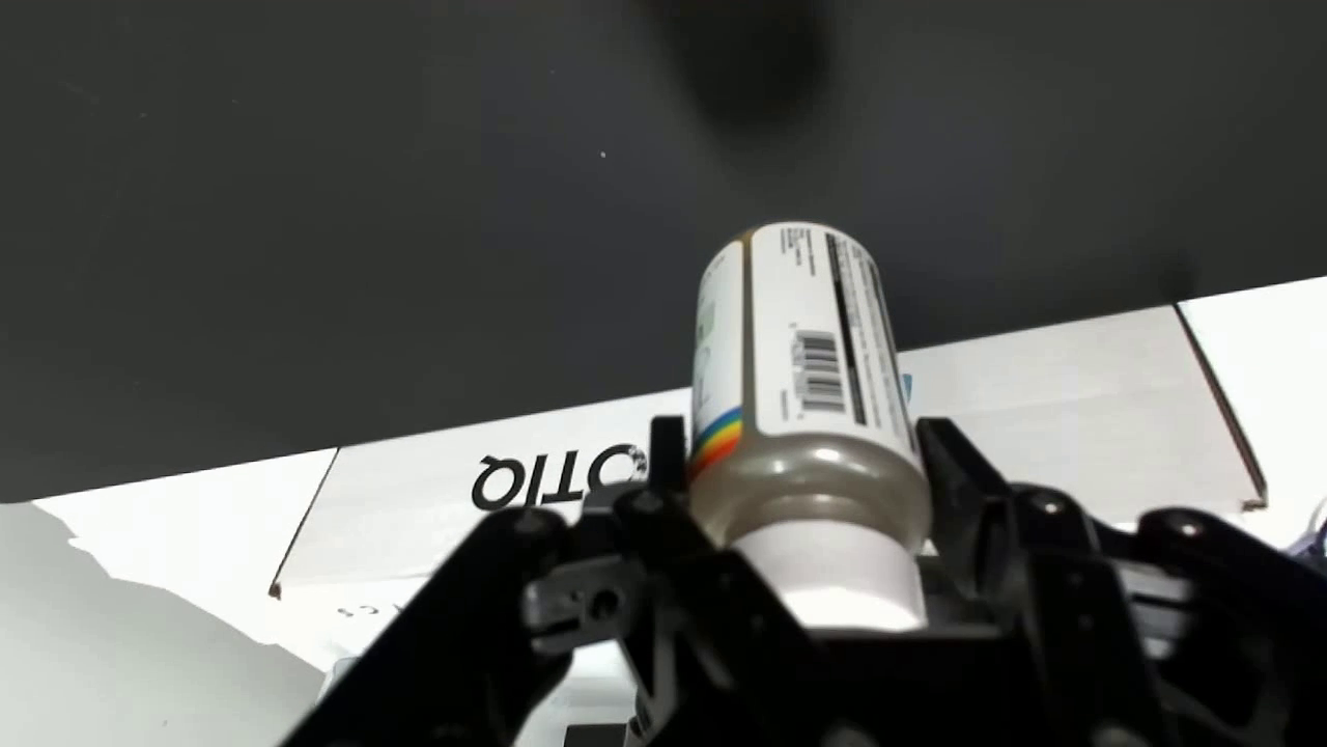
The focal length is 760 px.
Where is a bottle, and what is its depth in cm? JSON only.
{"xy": [809, 478], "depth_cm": 13.7}
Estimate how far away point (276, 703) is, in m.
1.15
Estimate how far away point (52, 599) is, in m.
0.94
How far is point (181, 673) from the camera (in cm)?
104.8
